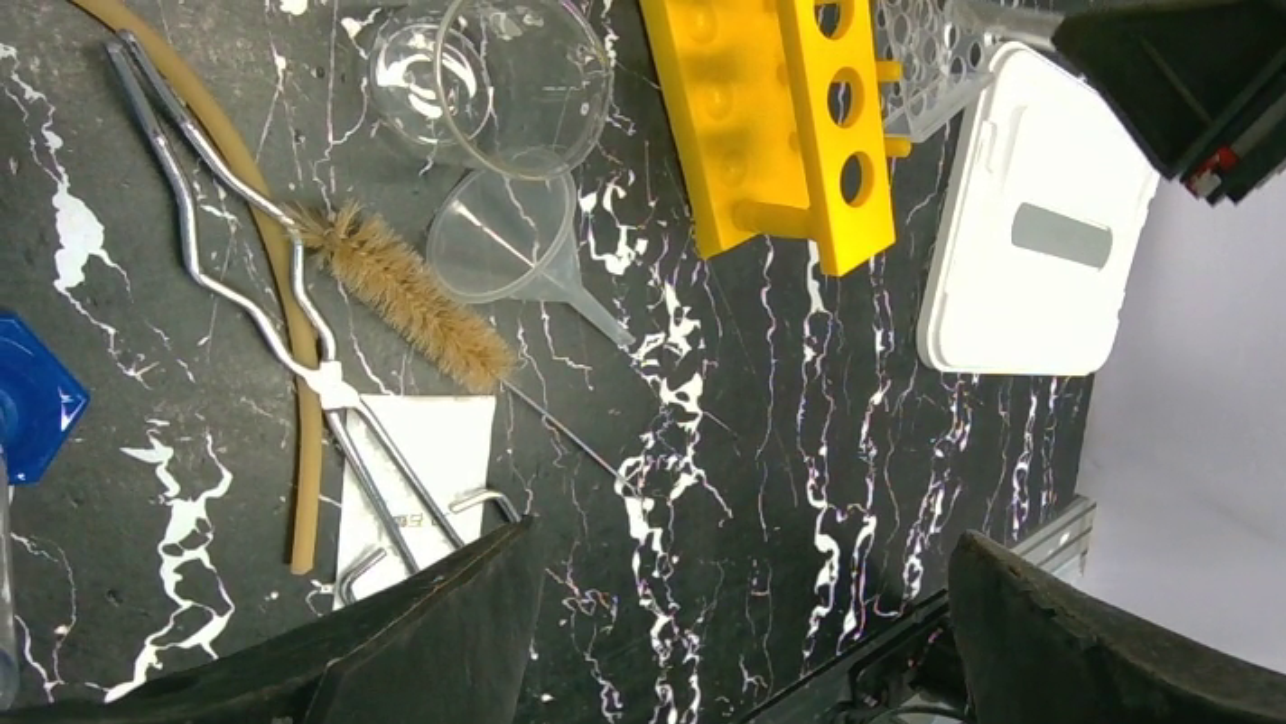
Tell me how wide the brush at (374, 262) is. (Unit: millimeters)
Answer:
24 millimeters
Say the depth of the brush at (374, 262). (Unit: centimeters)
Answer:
26.8 centimeters
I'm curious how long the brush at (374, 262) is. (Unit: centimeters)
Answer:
8.4 centimeters
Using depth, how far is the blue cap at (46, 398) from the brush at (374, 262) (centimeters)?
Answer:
10.1 centimeters
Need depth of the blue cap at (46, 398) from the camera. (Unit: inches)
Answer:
9.0 inches
